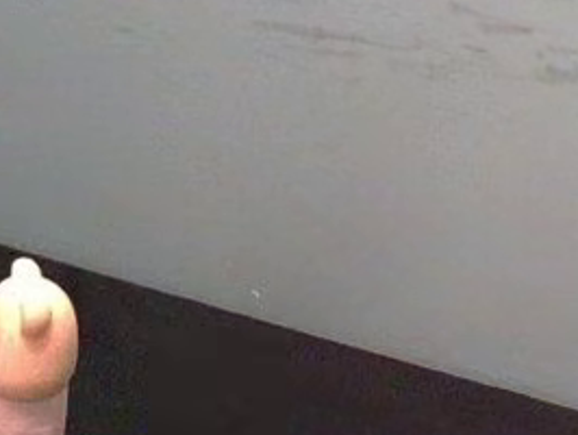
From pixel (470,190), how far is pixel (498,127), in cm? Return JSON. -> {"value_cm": 3.5}
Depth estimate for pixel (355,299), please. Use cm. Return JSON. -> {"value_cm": 46.1}
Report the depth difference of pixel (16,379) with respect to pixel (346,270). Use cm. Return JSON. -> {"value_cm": -30.7}
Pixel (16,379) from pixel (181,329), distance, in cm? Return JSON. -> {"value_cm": 31.5}
